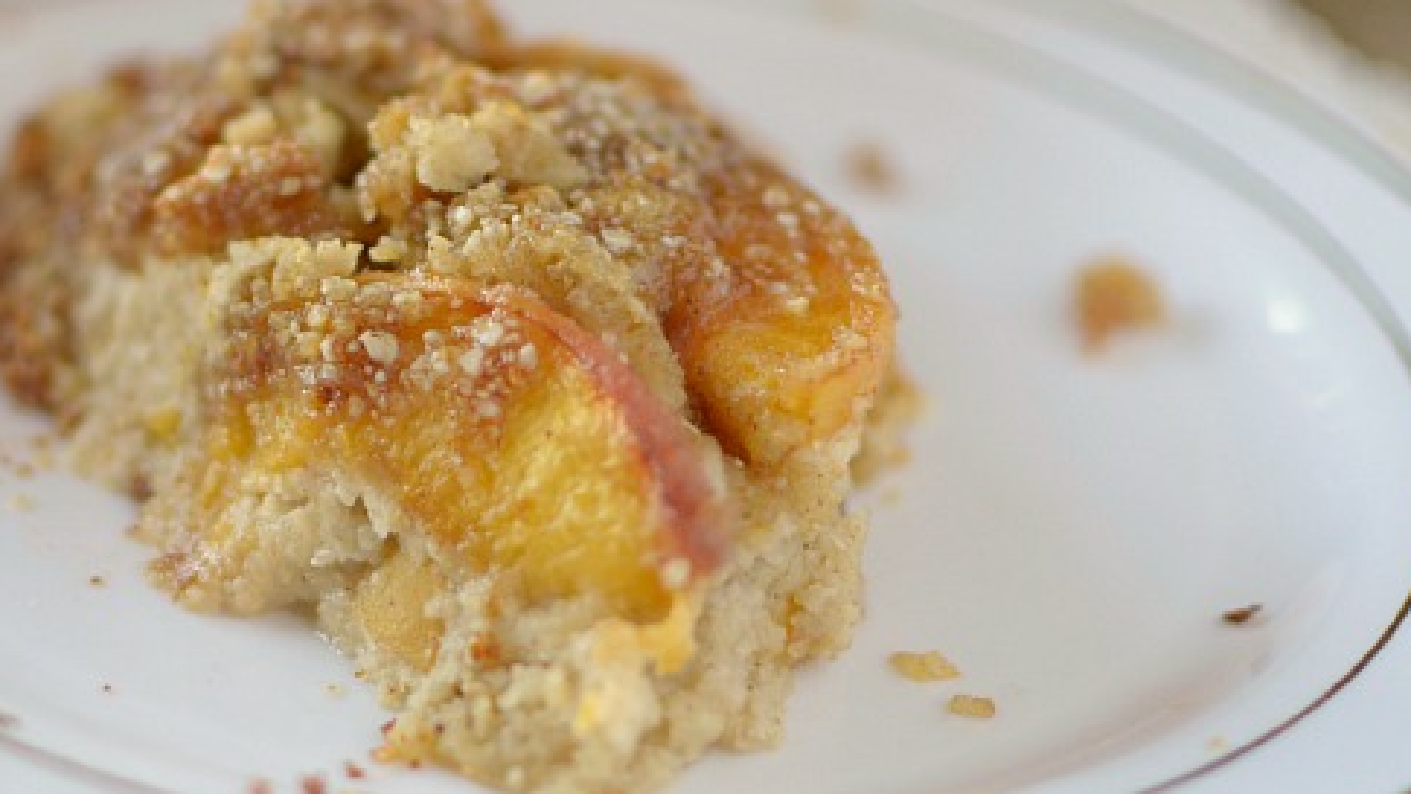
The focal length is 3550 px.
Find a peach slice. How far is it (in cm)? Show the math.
Pixel: (484, 434)
Edges: (245, 341), (728, 539)
Size in the image = √((728 − 245)² + (539 − 341)²) = 522 px
Real size ≈ 4.6 cm
Distance from the camera = focal length × real size / size in the image = 3550 × 4.6 / 522 = 31.3 cm
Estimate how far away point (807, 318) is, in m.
0.324
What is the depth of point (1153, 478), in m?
0.359
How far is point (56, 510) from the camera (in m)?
0.343
